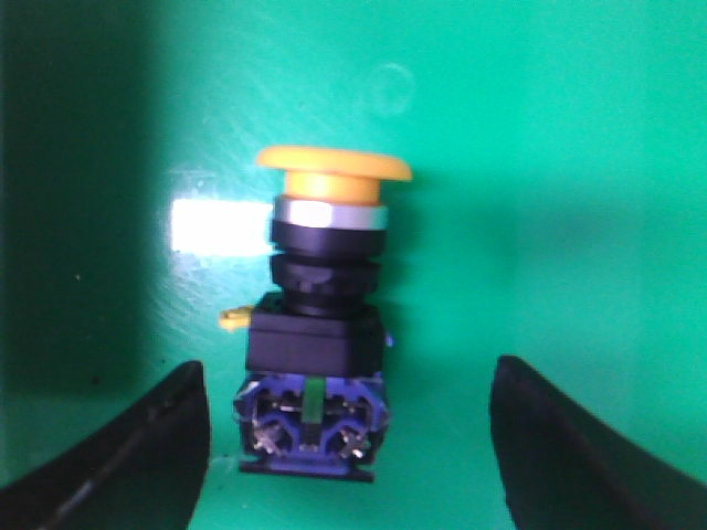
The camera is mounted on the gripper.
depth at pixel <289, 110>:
16 cm
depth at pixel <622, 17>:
17 cm
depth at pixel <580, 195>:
17 cm
